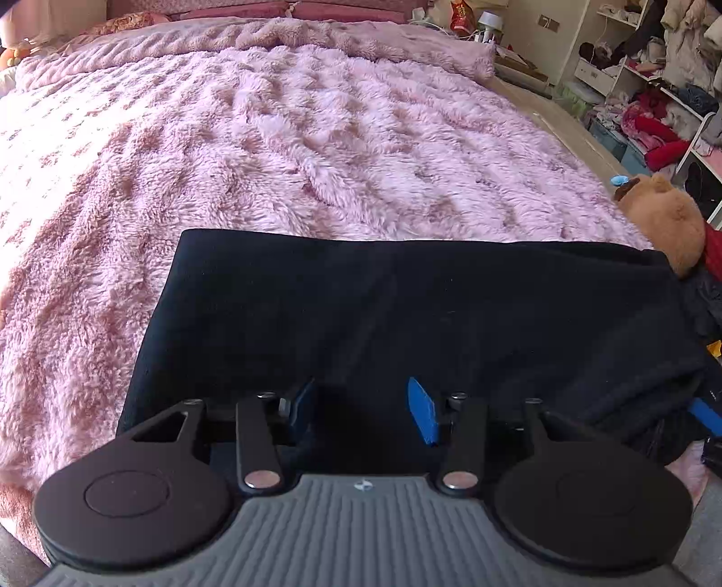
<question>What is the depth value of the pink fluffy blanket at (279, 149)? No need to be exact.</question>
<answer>30 cm</answer>
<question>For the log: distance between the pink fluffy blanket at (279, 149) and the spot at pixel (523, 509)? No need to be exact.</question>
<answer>33 cm</answer>
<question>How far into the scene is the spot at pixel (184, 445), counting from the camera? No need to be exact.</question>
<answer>7 cm</answer>
